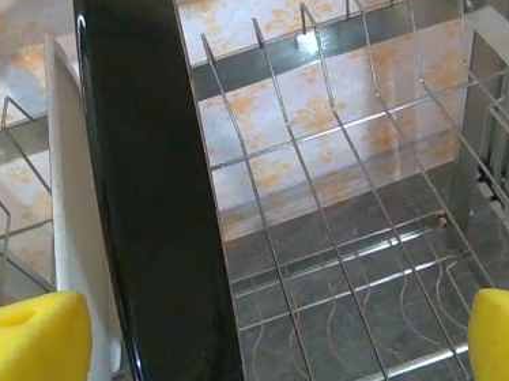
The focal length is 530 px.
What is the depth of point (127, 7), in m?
0.13
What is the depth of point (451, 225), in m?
0.56
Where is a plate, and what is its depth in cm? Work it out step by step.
Pixel: (158, 214)
Opposite edges: (97, 193), (208, 174)
Size in the image = sqrt((208 - 97)^2 + (193 - 174)^2) = 113 px
Actual size: about 2.6 cm
Depth = focal length * actual size / size in the image = 530 * 2.6 / 113 = 12.2 cm
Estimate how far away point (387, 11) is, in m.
0.35
